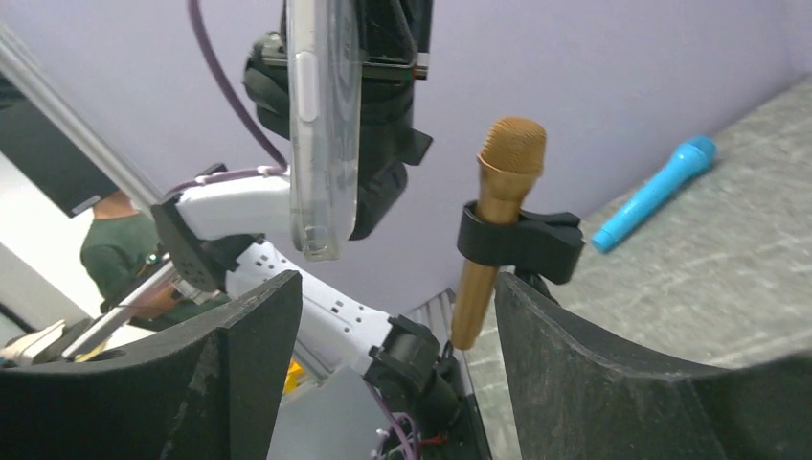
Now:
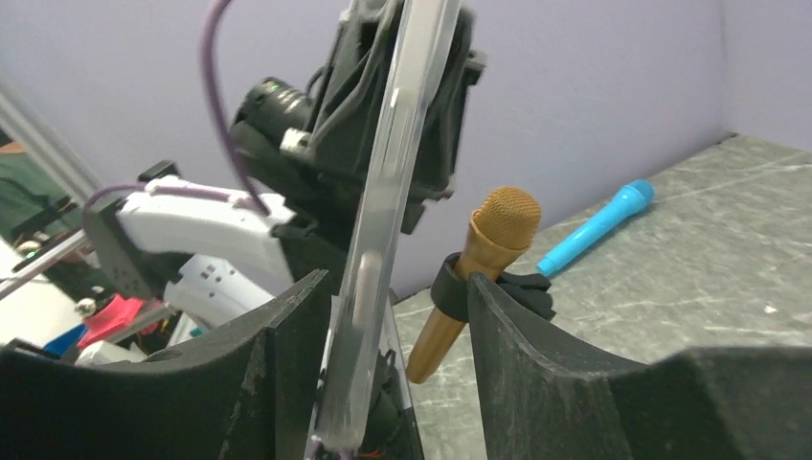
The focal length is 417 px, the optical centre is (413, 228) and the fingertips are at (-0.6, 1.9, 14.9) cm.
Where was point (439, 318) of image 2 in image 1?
[469, 267]
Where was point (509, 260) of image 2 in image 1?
[524, 187]
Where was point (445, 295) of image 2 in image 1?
[470, 240]
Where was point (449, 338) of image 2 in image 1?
[484, 290]
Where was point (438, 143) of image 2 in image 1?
[388, 3]
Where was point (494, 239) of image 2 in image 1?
[503, 167]
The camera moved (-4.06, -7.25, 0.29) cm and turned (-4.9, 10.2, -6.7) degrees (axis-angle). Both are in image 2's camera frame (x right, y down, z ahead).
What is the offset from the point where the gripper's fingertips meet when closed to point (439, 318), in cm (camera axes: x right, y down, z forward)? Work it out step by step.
Same point in image 1: (469, 267)
Lens distortion: small
With the camera's turn undone = (469, 267) rotated by (4.9, -10.2, 6.7) degrees = (392, 233)
Parallax in y = 233 − 318 = -85 px
Pixels from centre = 233 − 228 = 5 px
Depth = (focal length × move down − pixels from centre × move ahead) / parallax = (417 × (-7.25) − 5 × 0.29) / (-85) = (-3023.25 − 1.45) / (-85) = -3024.7 / (-85) = 35.6 cm
Right of the camera = (x − centre x) × depth / focal length = (439 − 413) × 35.6 / 417 = 2.2 cm
Down from the camera = (y − centre y) × depth / focal length = (318 − 228) × 35.6 / 417 = 7.7 cm
Offset = (right, down, depth) − fingertips = (2.2, 7.7, 35.6) − (-0.6, 1.9, 14.9) = (2.8, 5.8, 20.7) cm
Would closing now pinch that exact spot? no
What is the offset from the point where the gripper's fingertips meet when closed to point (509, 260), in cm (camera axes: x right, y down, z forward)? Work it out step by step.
Same point in image 1: (524, 187)
Lens distortion: small
With the camera's turn undone = (524, 187) rotated by (4.9, -10.2, 6.7) degrees = (454, 161)
Parallax in y = 161 − 260 = -99 px
Pixels from centre = 161 − 228 = -67 px
Depth = (focal length × move down − pixels from centre × move ahead) / parallax = (417 × (-7.25) − (-67) × 0.29) / (-99) = (-3023.25 − (-19.43)) / (-99) = -3003.82 / (-99) = 30.3 cm
Right of the camera = (x − centre x) × depth / focal length = (509 − 413) × 30.3 / 417 = 7.0 cm
Down from the camera = (y − centre y) × depth / focal length = (260 − 228) × 30.3 / 417 = 2.3 cm
Offset = (right, down, depth) − fingertips = (7.0, 2.3, 30.3) − (-0.6, 1.9, 14.9) = (7.6, 0.4, 15.4) cm
Would closing now pinch that exact spot? no
